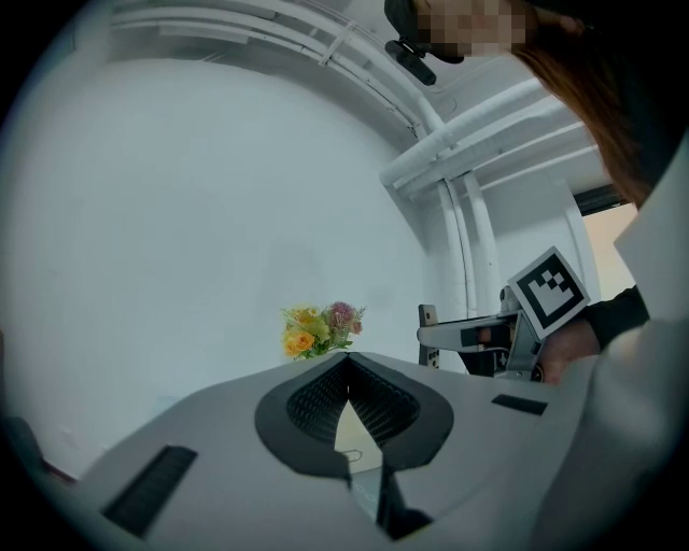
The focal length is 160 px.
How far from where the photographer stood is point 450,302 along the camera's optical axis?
1.07m

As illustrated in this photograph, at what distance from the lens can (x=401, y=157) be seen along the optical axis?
35.55 inches

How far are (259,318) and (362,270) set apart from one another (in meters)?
0.51

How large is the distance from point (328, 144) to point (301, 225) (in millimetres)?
611

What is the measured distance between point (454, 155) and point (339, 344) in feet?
4.06

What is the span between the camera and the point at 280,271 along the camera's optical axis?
587 millimetres

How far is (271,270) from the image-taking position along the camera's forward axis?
0.57 metres

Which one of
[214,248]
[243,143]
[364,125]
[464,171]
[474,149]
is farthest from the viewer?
[364,125]

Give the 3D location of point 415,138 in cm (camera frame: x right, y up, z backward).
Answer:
(73.0, 143.4, -132.9)

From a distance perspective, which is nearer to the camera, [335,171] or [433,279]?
[335,171]

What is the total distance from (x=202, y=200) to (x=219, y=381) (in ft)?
2.07

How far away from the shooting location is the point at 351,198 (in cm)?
85.9

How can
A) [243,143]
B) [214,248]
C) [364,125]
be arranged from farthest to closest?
[364,125], [243,143], [214,248]

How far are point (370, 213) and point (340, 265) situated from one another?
409 mm

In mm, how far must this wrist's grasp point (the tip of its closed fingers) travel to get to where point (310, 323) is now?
294

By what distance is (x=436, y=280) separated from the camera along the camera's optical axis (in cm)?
117.9

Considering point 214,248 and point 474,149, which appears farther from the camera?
point 474,149

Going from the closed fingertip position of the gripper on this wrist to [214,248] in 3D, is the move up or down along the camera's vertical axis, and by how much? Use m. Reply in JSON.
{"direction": "up", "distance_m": 0.144}

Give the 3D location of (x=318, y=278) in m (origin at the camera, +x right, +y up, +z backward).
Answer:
(-0.114, -0.015, -0.672)

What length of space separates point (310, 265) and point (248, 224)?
0.955 feet

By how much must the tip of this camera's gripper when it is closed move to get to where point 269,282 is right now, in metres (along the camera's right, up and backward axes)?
(-0.283, 0.024, -0.448)

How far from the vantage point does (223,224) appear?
1.595 feet

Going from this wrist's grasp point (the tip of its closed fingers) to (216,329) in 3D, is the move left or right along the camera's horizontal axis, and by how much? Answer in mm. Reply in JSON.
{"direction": "left", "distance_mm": 423}

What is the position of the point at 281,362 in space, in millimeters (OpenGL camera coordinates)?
(-232, -319, -526)

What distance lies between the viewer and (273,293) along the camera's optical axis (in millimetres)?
560

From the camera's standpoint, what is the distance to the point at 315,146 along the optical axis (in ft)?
2.54
